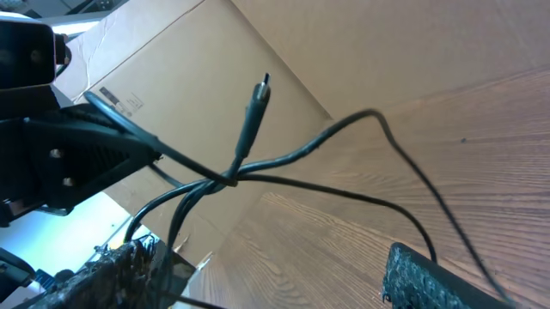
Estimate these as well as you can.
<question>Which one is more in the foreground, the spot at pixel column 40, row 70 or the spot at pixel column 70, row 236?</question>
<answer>From the camera's viewpoint, the closer of the spot at pixel column 40, row 70 and the spot at pixel column 70, row 236 is the spot at pixel column 40, row 70.</answer>
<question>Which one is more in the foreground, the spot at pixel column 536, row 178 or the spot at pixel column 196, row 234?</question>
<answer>From the camera's viewpoint, the closer of the spot at pixel column 536, row 178 and the spot at pixel column 196, row 234 is the spot at pixel column 536, row 178.</answer>
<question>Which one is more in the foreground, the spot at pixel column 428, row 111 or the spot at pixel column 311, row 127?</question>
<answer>From the camera's viewpoint, the closer of the spot at pixel column 428, row 111 and the spot at pixel column 311, row 127 is the spot at pixel column 428, row 111.</answer>
